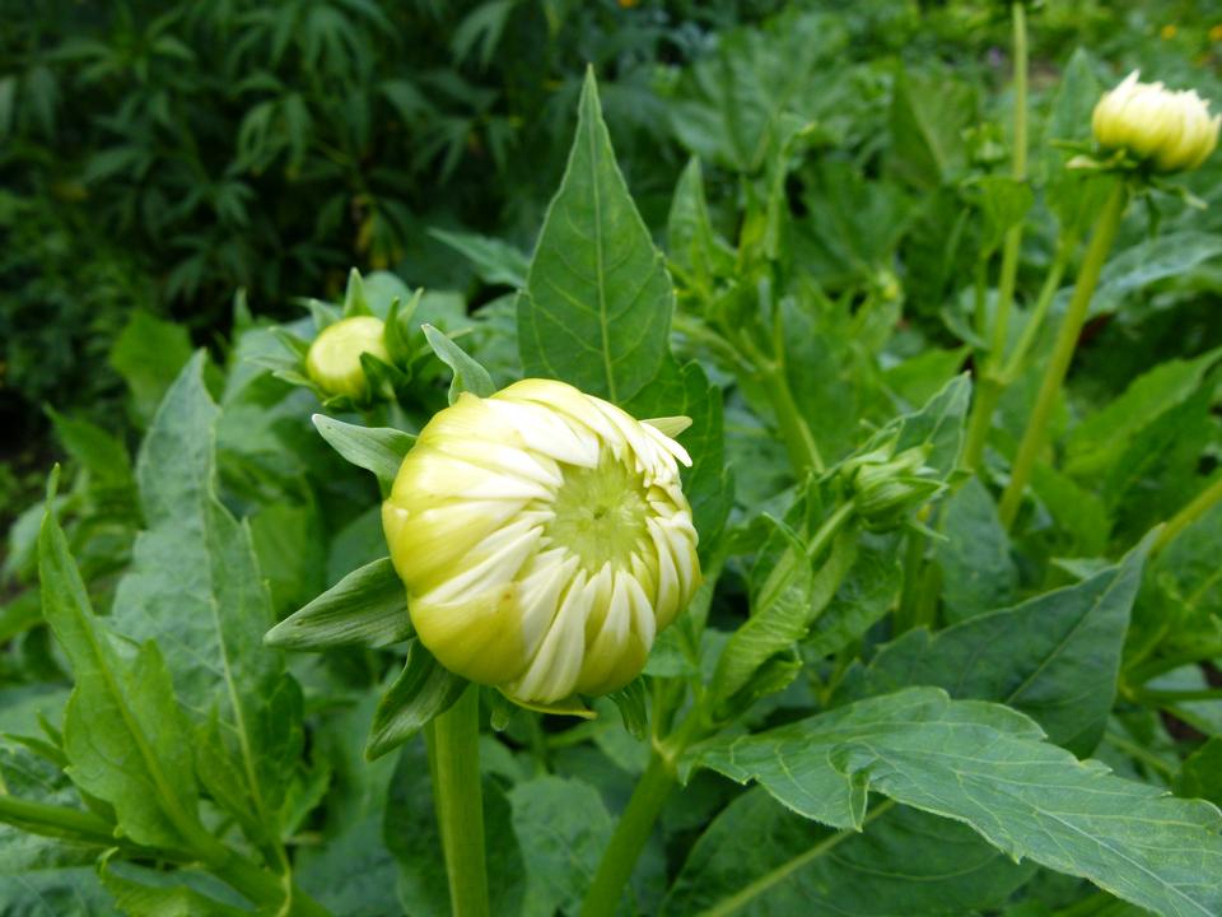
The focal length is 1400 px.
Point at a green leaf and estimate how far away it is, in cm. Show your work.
Pixel: (208, 605)
Opposite edges: (166, 395), (273, 842)
Size in the image = √((273 − 166)² + (842 − 395)²) = 460 px
Real size ≈ 9.1 cm
Depth = focal length × real size ÷ size in the image = 1400 × 9.1 ÷ 460 = 27.7 cm
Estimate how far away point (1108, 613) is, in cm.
27.5
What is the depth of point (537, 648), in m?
0.204
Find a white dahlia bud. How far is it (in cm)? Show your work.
Pixel: (542, 540)
Opposite edges: (471, 395), (609, 690)
Size in the image = √((609 − 471)² + (690 − 395)²) = 326 px
Real size ≈ 4.8 cm
Depth = focal length × real size ÷ size in the image = 1400 × 4.8 ÷ 326 = 20.6 cm
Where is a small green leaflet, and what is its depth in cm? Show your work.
Pixel: (595, 278)
Opposite edges: (589, 71), (600, 395)
Size in the image = √((600 − 589)² + (395 − 71)²) = 324 px
Real size ≈ 6.1 cm
Depth = focal length × real size ÷ size in the image = 1400 × 6.1 ÷ 324 = 26.4 cm
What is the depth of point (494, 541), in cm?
20.3
